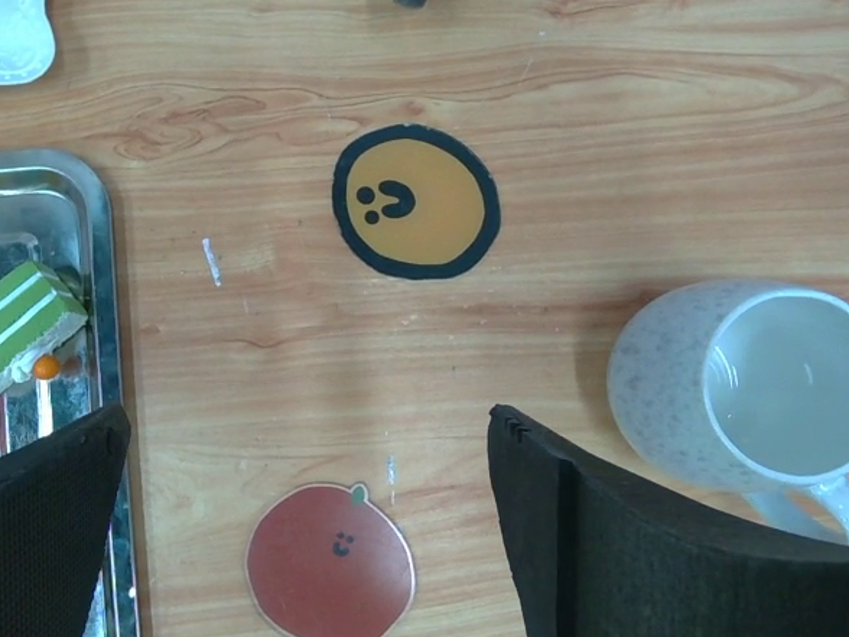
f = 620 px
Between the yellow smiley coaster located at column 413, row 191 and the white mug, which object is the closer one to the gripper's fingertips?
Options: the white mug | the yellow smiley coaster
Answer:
the yellow smiley coaster
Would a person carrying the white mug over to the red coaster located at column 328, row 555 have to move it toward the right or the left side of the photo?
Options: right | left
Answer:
left
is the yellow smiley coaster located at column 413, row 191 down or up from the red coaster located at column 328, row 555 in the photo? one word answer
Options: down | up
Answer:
up
